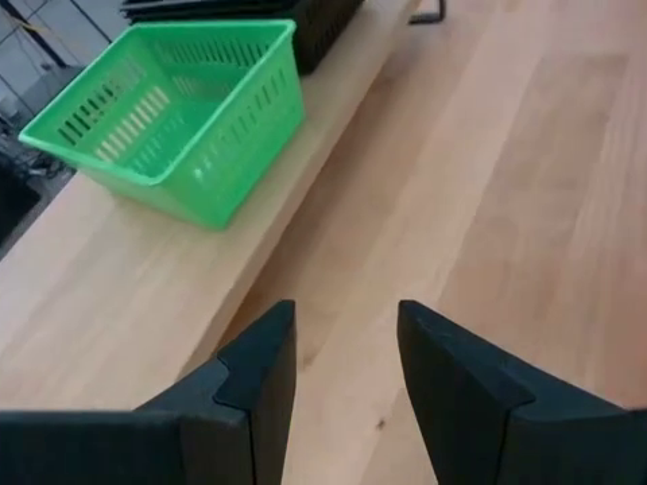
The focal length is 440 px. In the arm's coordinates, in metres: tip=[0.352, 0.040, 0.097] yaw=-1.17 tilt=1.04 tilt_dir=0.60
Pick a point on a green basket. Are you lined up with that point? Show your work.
Green basket: at (175, 123)
Going straight down, the gripper lands at: (411, 435)
Gap right in the picture ≈ -0.134 m
Gap up in the picture ≈ 0.219 m
Picture right, in the arm's axes = (cos(yaw), sin(yaw)) = (cos(-1.17), sin(-1.17)) = (0.390, -0.921)
Picture up, in the arm's axes = (-sin(yaw), cos(yaw)) = (0.921, 0.390)
Move = gap right · picture right + gap up · picture up = -0.134 · (0.390, -0.921) + 0.219 · (0.921, 0.390) = (0.149, 0.209) m
Goal = tip + move = (0.352, 0.040) + (0.149, 0.209) = (0.501, 0.249) m
Length of the move = √(0.149² + 0.209²) = 0.257 m
Lined up (within 0.02 m)? 0.257 ≥ 0.02, so no
